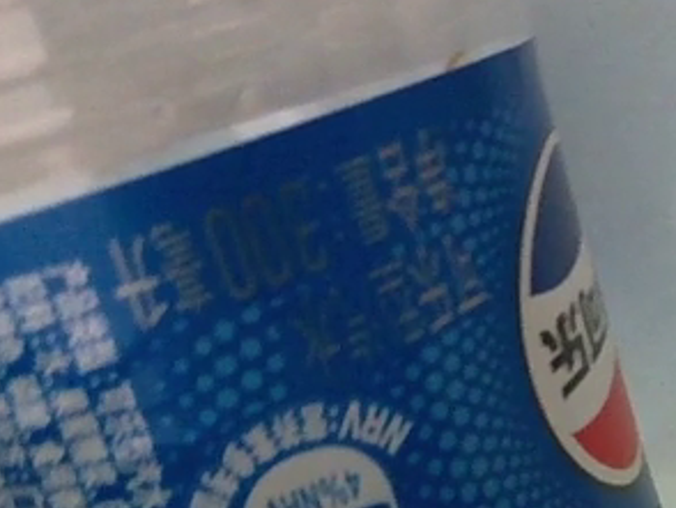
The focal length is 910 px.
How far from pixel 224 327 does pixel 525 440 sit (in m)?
0.022

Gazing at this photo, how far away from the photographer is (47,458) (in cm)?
5.8

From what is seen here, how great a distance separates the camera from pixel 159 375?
0.178 ft

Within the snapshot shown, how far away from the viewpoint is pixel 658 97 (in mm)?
96

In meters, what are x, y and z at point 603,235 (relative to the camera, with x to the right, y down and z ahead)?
(0.030, -0.002, 0.101)

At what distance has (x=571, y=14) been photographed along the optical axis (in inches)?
3.77

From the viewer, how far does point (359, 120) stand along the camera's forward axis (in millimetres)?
55

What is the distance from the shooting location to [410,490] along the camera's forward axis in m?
0.057

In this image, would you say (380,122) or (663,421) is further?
(663,421)

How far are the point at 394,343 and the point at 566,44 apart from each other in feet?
0.177

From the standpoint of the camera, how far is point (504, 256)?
0.201 ft

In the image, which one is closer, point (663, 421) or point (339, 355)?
point (339, 355)

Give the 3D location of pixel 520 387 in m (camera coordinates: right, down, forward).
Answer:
(0.012, 0.009, 0.061)

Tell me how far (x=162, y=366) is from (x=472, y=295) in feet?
0.067

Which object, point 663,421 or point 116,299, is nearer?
point 116,299

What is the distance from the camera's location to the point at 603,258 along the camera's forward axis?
102 millimetres
